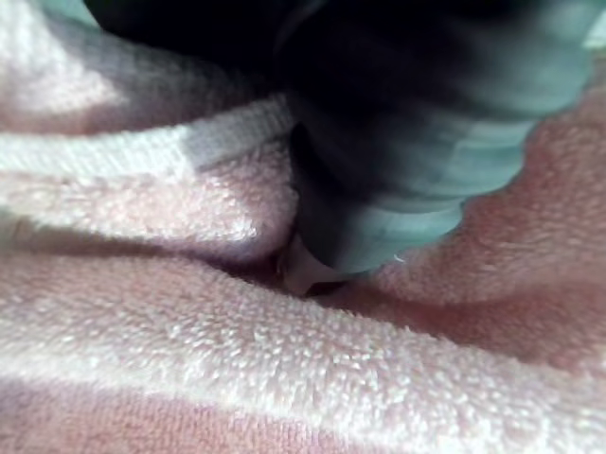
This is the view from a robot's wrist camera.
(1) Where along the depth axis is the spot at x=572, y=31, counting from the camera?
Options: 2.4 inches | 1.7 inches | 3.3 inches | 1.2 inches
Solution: 1.7 inches
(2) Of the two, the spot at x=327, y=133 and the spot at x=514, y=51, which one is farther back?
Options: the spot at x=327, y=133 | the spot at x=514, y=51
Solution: the spot at x=327, y=133
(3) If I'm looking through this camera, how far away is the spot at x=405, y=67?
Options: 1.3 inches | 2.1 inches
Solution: 2.1 inches
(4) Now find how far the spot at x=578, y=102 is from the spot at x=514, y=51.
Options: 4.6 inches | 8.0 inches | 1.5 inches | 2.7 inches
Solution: 2.7 inches
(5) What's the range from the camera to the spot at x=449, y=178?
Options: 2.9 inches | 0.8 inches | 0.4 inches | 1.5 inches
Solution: 2.9 inches
